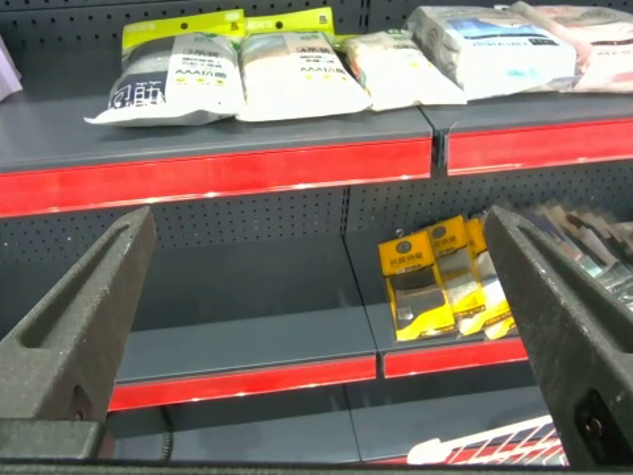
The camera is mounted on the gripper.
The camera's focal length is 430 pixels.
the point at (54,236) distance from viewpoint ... 80.3 centimeters.
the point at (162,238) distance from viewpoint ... 83.6 centimeters.
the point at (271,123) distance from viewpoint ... 43.1 centimeters.
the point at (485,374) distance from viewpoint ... 110.9 centimeters.
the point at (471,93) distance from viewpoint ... 45.1 centimeters.
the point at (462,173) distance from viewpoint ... 43.1 centimeters.
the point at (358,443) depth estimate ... 99.4 centimeters.
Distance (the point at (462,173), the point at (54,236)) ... 75.2 centimeters.
